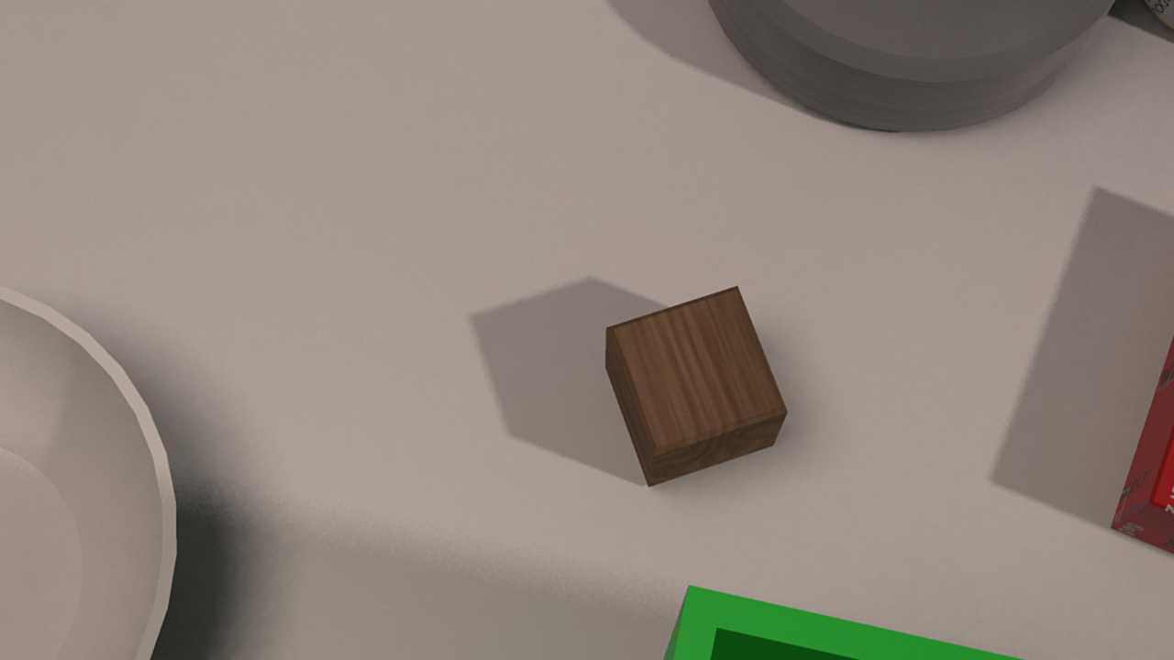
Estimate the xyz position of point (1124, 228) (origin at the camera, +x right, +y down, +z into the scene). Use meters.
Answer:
(0.137, -0.026, 0.393)

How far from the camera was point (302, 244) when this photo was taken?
392 mm

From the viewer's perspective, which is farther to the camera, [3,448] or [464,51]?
[464,51]

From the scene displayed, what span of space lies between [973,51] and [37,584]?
0.255 metres

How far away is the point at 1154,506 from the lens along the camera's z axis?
0.342 m

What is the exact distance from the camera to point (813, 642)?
0.191 m

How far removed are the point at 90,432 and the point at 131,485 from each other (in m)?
0.019

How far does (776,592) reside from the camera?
1.189 ft

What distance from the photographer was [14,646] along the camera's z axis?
0.355 m

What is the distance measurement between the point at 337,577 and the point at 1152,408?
0.658 ft

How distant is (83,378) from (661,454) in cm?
13.3

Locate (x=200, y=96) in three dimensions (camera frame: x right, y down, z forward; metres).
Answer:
(-0.102, -0.062, 0.406)

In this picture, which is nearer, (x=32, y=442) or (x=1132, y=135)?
(x=32, y=442)

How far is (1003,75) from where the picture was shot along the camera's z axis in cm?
37.4

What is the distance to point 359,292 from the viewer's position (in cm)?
38.8

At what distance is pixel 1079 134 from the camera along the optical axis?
15.81 inches

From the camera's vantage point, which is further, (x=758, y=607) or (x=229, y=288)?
(x=229, y=288)
